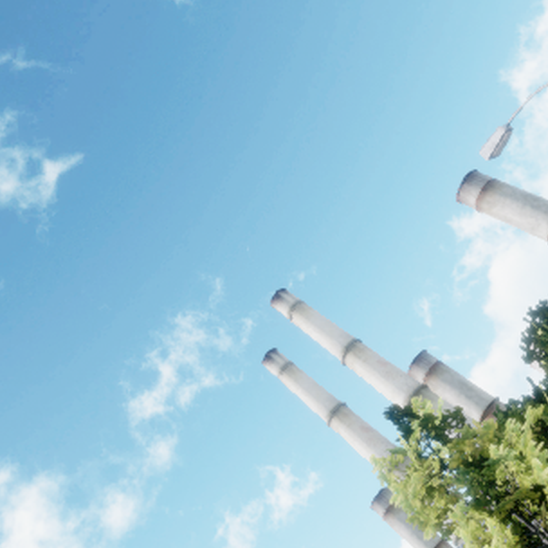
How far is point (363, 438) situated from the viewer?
4931 centimetres

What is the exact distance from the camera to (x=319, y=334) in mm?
48933

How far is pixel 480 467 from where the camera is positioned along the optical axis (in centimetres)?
1571

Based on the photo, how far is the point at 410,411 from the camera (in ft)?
53.9

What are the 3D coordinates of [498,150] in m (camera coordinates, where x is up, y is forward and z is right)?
(3.01, 13.63, 5.24)

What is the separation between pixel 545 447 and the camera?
657 inches

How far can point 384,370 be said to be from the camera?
45.4 meters

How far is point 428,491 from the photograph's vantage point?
16.2 m

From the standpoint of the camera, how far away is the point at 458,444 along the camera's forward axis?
15.8m

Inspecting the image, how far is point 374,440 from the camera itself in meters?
49.0
